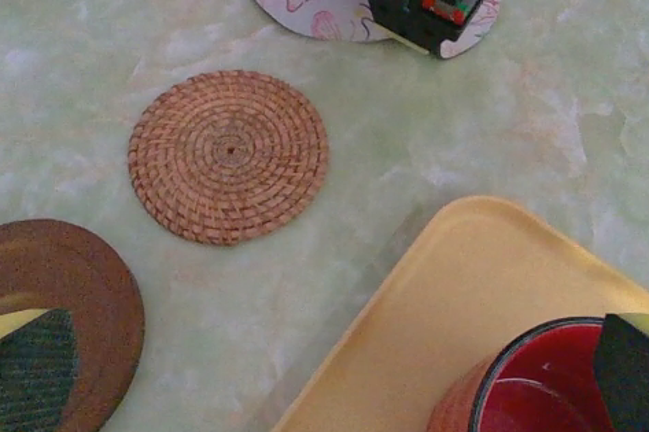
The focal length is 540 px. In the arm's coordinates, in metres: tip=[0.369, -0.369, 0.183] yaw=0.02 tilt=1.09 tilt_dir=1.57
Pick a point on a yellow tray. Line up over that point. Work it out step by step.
Yellow tray: at (489, 273)
Going straight down, the gripper lands at: (314, 411)
Error right in the picture: about 0.084 m
Error up in the picture: about 0.063 m
Picture right, in the arm's axes = (cos(yaw), sin(yaw)) = (cos(0.02), sin(0.02)) = (1.000, 0.020)
Picture up, in the arm's axes = (-sin(yaw), cos(yaw)) = (-0.020, 1.000)
Move = error right * picture right + error up * picture up = 0.084 * (1.000, 0.020) + 0.063 * (-0.020, 1.000) = (0.083, 0.065) m
Target = tip + move = (0.369, -0.369) + (0.083, 0.065) = (0.452, -0.304) m
Distance to move = sqrt(0.083^2 + 0.065^2) = 0.105 m
Already lined up (within 0.02 m)? 0.105 >= 0.02, so no
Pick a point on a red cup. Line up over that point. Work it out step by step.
Red cup: at (528, 408)
Going straight down, the gripper lands at: (314, 411)
Error right in the picture: about 0.092 m
Error up in the picture: about 0.003 m
Picture right, in the arm's axes = (cos(yaw), sin(yaw)) = (cos(0.02), sin(0.02)) = (1.000, 0.020)
Picture up, in the arm's axes = (-sin(yaw), cos(yaw)) = (-0.020, 1.000)
Move = error right * picture right + error up * picture up = 0.092 * (1.000, 0.020) + 0.003 * (-0.020, 1.000) = (0.092, 0.005) m
Target = tip + move = (0.369, -0.369) + (0.092, 0.005) = (0.461, -0.364) m
Distance to move = sqrt(0.092^2 + 0.005^2) = 0.092 m
Already lined up (within 0.02 m)? 0.092 >= 0.02, so no
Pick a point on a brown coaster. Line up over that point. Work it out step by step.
Brown coaster: at (231, 150)
Going straight down, the gripper lands at: (314, 411)
Error right in the picture: about -0.049 m
Error up in the picture: about 0.127 m
Picture right, in the arm's axes = (cos(yaw), sin(yaw)) = (cos(0.02), sin(0.02)) = (1.000, 0.020)
Picture up, in the arm's axes = (-sin(yaw), cos(yaw)) = (-0.020, 1.000)
Move = error right * picture right + error up * picture up = -0.049 * (1.000, 0.020) + 0.127 * (-0.020, 1.000) = (-0.052, 0.126) m
Target = tip + move = (0.369, -0.369) + (-0.052, 0.126) = (0.317, -0.243) m
Distance to move = sqrt((-0.052)^2 + 0.126^2) = 0.136 m
Already lined up (within 0.02 m)? 0.136 >= 0.02, so no
